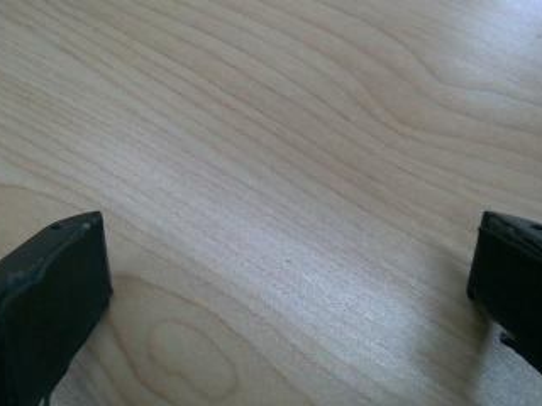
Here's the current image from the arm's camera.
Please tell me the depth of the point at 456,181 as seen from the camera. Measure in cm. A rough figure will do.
11 cm
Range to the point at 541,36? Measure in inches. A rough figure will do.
6 in
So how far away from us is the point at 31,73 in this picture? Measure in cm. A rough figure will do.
13 cm
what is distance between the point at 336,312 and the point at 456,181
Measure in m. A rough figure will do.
0.06 m
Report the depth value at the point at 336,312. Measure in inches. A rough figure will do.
4 in
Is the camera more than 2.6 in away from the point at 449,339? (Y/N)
Y
